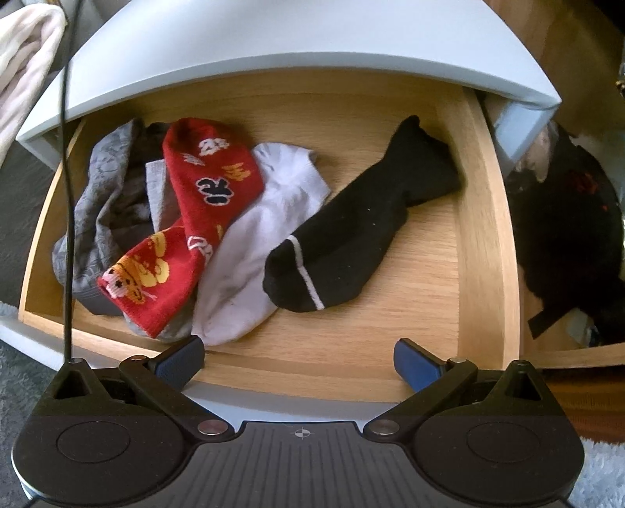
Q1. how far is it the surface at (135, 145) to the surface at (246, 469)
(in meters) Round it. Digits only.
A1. 0.23

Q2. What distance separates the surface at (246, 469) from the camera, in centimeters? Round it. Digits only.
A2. 4

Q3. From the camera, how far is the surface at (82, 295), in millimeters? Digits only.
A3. 190

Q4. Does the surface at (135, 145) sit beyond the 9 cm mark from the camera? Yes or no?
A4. yes

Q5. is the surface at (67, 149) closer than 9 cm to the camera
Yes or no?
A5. no

